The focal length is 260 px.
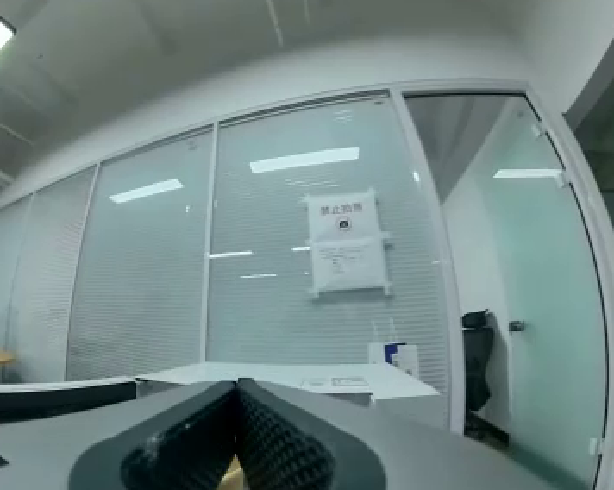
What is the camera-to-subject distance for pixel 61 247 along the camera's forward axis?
1428 mm

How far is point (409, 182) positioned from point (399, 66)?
840 mm

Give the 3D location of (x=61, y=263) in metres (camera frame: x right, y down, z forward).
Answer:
(-1.795, 0.131, 1.387)

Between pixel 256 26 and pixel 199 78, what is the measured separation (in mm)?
680

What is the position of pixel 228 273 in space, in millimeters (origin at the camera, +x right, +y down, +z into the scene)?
(-372, 138, 1209)

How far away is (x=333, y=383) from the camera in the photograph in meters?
0.355

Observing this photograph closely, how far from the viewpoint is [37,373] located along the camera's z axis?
1.149m

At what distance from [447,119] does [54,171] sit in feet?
10.566

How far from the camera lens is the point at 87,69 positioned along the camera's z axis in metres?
1.717

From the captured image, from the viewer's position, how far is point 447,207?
1.478m

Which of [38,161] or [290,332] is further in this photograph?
[38,161]

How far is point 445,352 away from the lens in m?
1.002

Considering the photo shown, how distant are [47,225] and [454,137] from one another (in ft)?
10.113

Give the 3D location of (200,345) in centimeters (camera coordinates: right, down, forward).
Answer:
(-48.4, 48.4, 111.3)

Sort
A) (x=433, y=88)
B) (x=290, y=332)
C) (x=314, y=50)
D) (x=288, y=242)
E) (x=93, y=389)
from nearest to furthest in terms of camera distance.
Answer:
(x=93, y=389) < (x=290, y=332) < (x=288, y=242) < (x=433, y=88) < (x=314, y=50)

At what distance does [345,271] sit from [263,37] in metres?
1.896

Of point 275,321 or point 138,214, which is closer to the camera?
point 275,321

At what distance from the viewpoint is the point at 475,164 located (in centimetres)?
145.2

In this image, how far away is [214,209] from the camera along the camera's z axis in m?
1.324

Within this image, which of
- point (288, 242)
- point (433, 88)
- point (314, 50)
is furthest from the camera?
point (314, 50)

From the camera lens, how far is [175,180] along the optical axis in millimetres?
1436

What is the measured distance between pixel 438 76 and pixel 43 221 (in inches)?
125.77

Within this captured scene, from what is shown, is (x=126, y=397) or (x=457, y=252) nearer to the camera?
(x=126, y=397)
